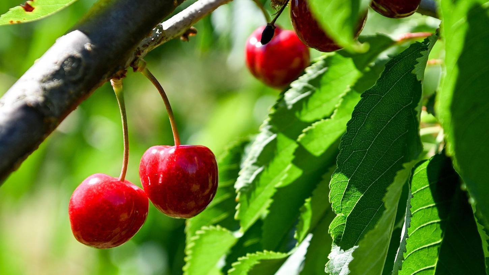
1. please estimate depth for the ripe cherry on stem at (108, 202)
206 millimetres
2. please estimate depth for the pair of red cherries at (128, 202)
208 millimetres
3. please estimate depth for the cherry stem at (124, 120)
195 millimetres
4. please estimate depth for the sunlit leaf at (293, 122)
241 millimetres
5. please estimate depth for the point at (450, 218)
202 millimetres
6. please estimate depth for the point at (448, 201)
203 millimetres
